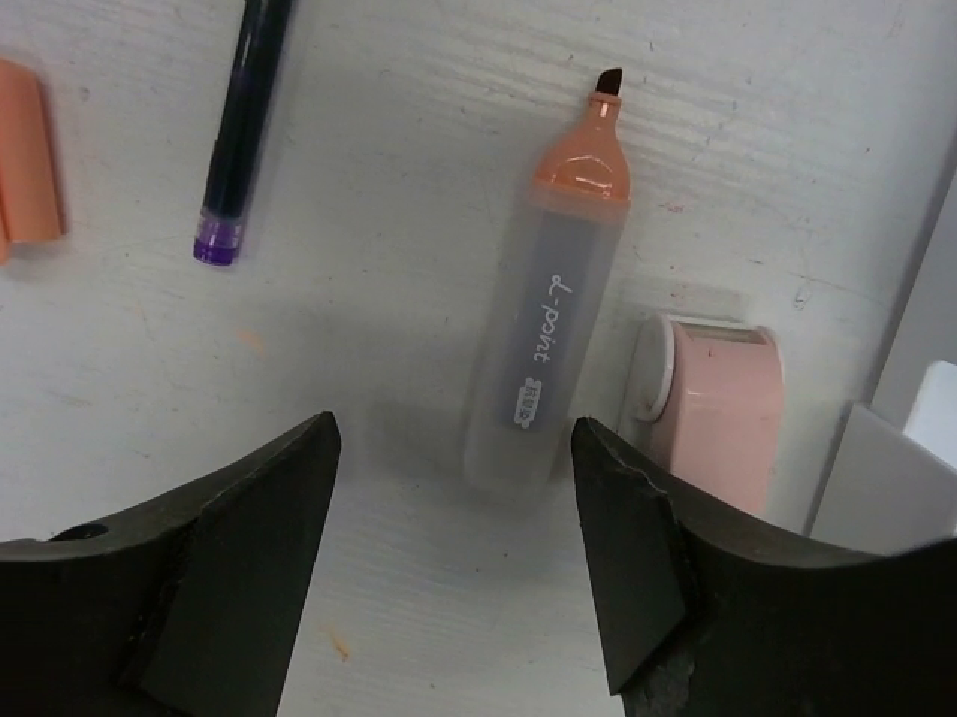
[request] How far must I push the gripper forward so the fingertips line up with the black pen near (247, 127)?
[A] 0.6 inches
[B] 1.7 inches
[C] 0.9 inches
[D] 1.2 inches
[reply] [B] 1.7 inches
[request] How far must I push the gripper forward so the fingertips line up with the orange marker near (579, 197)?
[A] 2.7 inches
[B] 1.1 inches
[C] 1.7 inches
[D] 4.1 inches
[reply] [B] 1.1 inches
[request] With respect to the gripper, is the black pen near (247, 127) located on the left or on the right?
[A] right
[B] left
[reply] [B] left
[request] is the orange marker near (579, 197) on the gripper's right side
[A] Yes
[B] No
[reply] [A] Yes
